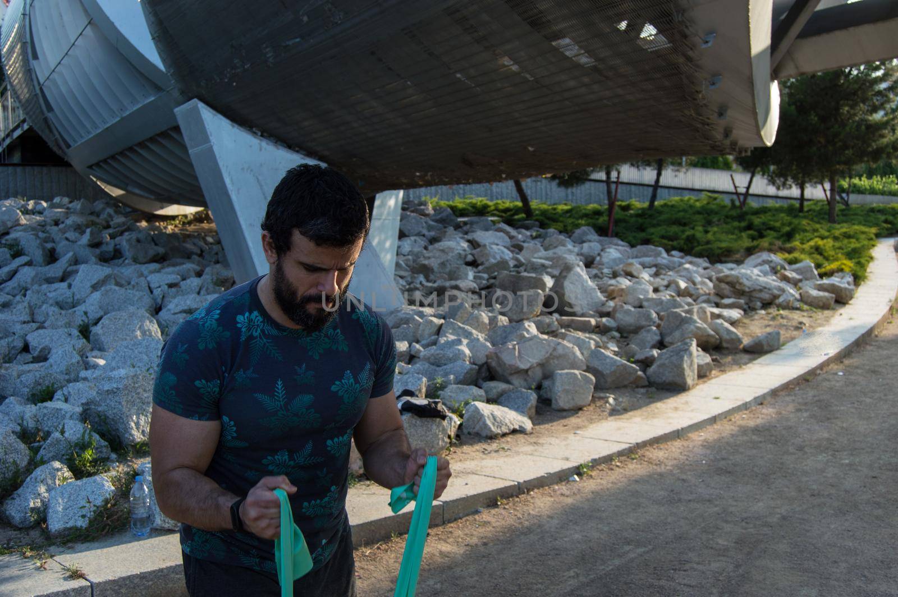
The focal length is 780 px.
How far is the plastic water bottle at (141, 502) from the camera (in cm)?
408.2
